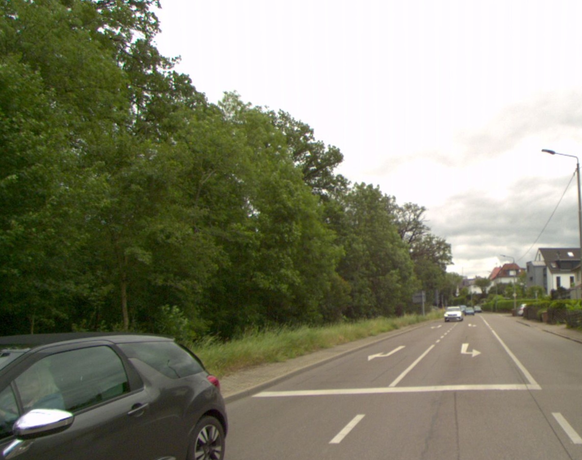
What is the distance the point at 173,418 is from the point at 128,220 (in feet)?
45.5

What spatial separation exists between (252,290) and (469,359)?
14793 millimetres

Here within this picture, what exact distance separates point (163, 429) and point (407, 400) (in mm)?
4896

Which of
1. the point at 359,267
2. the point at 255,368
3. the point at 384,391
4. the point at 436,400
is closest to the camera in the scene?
the point at 436,400

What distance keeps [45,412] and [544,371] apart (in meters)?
9.89

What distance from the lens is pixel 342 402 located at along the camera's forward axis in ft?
26.9

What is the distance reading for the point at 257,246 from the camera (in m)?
25.4

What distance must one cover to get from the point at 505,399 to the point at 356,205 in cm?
3766

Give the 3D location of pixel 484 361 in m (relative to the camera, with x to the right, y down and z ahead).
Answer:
(5.46, 3.65, 12.05)

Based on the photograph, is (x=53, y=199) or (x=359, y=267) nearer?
(x=53, y=199)

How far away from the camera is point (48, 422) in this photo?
356cm

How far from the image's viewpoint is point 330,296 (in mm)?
34266

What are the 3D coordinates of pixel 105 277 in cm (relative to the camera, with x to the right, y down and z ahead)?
(-620, 182, 1909)

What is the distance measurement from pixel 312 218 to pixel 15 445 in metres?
26.3

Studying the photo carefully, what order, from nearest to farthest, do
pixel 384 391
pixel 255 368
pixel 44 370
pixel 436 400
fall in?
1. pixel 44 370
2. pixel 436 400
3. pixel 384 391
4. pixel 255 368

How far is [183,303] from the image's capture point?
60.9 ft

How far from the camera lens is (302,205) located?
86.0ft

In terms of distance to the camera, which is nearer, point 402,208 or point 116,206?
point 116,206

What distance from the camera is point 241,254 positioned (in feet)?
82.9

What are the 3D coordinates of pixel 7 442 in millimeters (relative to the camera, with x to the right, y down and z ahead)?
(-1517, 1211, 3001)

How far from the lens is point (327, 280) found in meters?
31.0

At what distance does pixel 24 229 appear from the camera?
1170cm

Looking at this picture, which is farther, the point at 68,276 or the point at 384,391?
the point at 68,276
